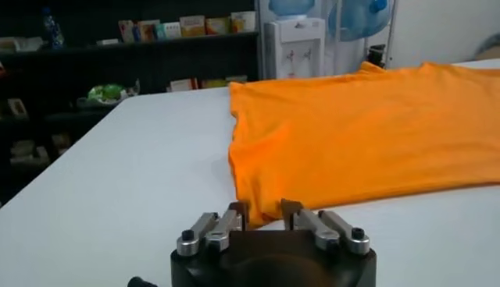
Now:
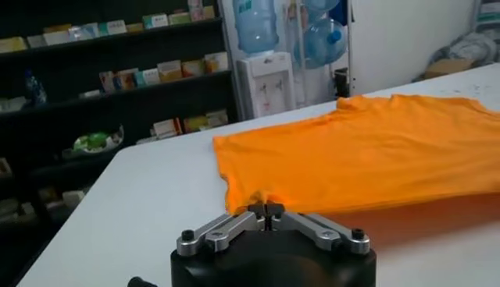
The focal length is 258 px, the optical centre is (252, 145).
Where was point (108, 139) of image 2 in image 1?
[123, 92]
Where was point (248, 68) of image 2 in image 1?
[277, 31]
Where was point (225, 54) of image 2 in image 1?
[253, 13]
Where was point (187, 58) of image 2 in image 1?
[212, 15]
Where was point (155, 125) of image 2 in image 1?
[171, 83]
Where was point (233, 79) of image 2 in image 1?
[259, 42]
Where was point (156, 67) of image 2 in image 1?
[178, 21]
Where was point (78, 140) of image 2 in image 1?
[93, 90]
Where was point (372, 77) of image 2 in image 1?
[410, 59]
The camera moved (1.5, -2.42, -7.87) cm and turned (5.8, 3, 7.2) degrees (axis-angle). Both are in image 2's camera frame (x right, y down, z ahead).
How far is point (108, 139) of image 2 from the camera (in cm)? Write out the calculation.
In image 1: (123, 92)
Lens distortion: small
With the camera's turn undone = (123, 92) rotated by (-5.8, -3, -7.2) degrees = (103, 135)
Shift in x = 103 - 108 = -5 px, too small to triangulate
Estimated depth ≈ 163.0 cm
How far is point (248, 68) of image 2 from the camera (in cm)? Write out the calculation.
In image 1: (277, 31)
Lens distortion: small
With the camera's turn undone = (277, 31) rotated by (-5.8, -3, -7.2) degrees = (250, 60)
Shift in y = 60 - 68 = -8 px, too small to triangulate
Estimated depth ≈ 155.0 cm
